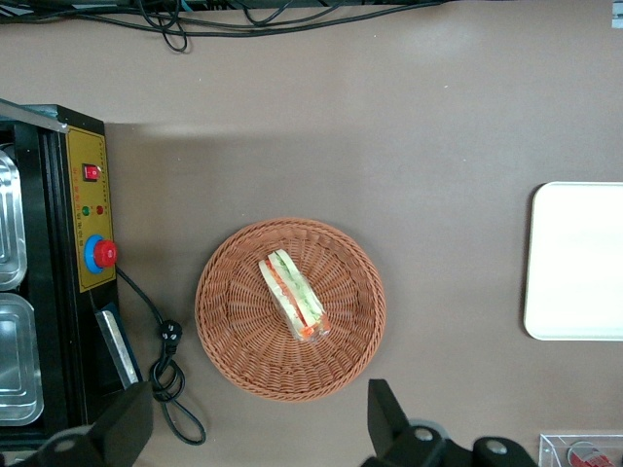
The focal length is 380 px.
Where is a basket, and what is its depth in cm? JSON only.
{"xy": [234, 322], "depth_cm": 62.3}
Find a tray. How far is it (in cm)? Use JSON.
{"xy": [580, 257], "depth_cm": 62.0}
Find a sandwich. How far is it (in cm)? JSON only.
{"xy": [292, 295], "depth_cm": 52.4}
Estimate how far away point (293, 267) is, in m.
0.576
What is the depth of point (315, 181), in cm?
61.2
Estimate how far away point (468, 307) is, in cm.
63.3
